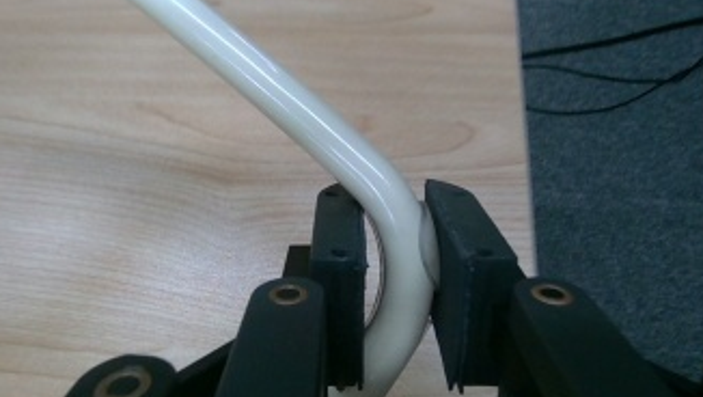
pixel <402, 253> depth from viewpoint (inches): 3.6
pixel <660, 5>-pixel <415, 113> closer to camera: pixel <415, 113>
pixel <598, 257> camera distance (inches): 31.3
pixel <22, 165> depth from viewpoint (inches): 7.4
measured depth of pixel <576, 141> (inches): 34.2
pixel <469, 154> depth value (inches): 7.4
